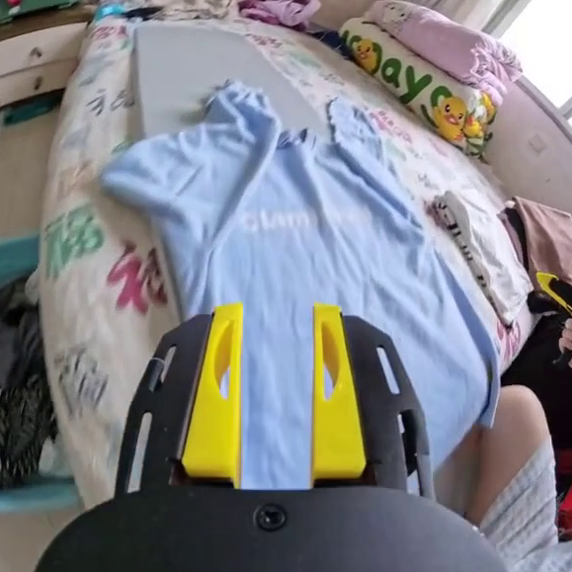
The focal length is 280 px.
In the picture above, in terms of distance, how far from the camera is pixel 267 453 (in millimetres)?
249

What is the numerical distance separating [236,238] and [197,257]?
0.063 metres

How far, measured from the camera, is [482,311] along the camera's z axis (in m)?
0.545

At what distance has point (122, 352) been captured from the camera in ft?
0.861

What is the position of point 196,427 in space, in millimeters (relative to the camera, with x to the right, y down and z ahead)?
(-24, 38, 67)

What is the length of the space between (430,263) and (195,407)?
53.5cm

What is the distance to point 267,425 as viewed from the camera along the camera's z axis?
0.264 m

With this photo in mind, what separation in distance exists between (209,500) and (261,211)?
1.281 feet

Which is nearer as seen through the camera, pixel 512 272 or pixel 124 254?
pixel 124 254

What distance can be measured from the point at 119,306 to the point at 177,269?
0.082 m

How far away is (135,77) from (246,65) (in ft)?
1.184

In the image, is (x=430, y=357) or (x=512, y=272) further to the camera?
(x=512, y=272)

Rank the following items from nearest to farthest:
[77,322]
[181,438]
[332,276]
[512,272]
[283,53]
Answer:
[181,438] < [77,322] < [332,276] < [512,272] < [283,53]

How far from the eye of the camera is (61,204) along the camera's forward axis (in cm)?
32.6

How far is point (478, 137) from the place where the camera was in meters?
1.129

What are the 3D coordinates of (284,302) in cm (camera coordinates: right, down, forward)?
(-0.2, 2.1, 34.3)

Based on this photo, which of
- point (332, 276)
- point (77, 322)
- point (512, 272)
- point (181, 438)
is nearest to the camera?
point (181, 438)

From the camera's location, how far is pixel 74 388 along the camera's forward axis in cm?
23.1

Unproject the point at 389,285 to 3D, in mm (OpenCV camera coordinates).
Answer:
(166, -3, 427)

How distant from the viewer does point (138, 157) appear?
14.15 inches

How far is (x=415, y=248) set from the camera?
1.637 ft

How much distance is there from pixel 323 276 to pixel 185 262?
0.186 metres

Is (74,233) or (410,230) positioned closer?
(74,233)
